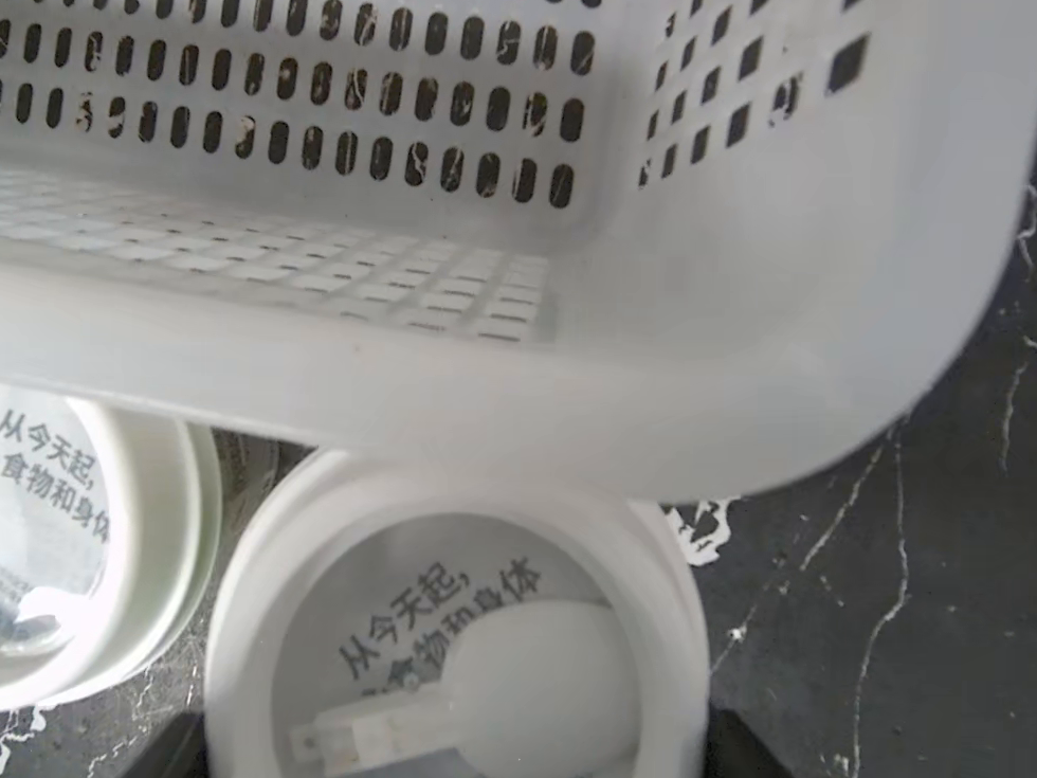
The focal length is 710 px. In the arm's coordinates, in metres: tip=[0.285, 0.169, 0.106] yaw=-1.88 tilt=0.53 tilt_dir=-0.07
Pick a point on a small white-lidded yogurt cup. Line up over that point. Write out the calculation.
Small white-lidded yogurt cup: at (11, 516)
Spot straight below the gripper: (506, 567)
Error right in the image ≈ -0.088 m
Error up in the image ≈ 0.021 m
Image right, in the arm's axes = (cos(yaw), sin(yaw)) = (cos(-1.88), sin(-1.88)) = (-0.304, -0.953)
Image up, in the arm's axes = (-sin(yaw), cos(yaw)) = (0.953, -0.304)
Move = error right * image right + error up * image up = -0.088 * (-0.304, -0.953) + 0.021 * (0.953, -0.304) = (0.047, 0.077) m
Goal = tip + move = (0.285, 0.169) + (0.047, 0.077) = (0.332, 0.246) m
Length of the move = sqrt(0.047^2 + 0.077^2) = 0.090 m
Lined up already (within 0.02 m)? 0.090 >= 0.02, so no
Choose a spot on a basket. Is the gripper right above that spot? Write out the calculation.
Basket: at (483, 106)
Spot straight below the gripper: (506, 567)
Error right in the image ≈ -0.006 m
Error up in the image ≈ 0.111 m
Image right, in the arm's axes = (cos(yaw), sin(yaw)) = (cos(-1.88), sin(-1.88)) = (-0.304, -0.953)
Image up, in the arm's axes = (-sin(yaw), cos(yaw)) = (0.953, -0.304)
Move = error right * image right + error up * image up = -0.006 * (-0.304, -0.953) + 0.111 * (0.953, -0.304) = (0.108, -0.028) m
Goal = tip + move = (0.285, 0.169) + (0.108, -0.028) = (0.393, 0.141) m
Length of the move = sqrt(0.108^2 + (-0.028)^2) = 0.112 m
Lined up (within 0.02 m)? 0.112 >= 0.02, so no
